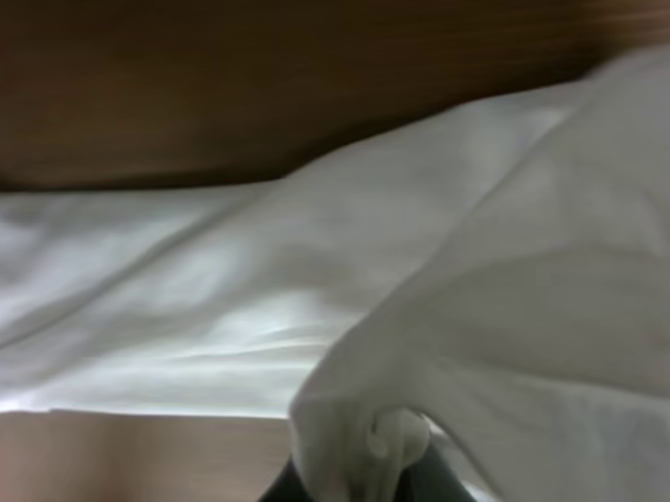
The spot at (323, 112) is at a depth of 0.16 m.
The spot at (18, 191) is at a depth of 0.22 m.
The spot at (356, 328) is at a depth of 0.18 m.
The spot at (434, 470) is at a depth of 0.06 m.
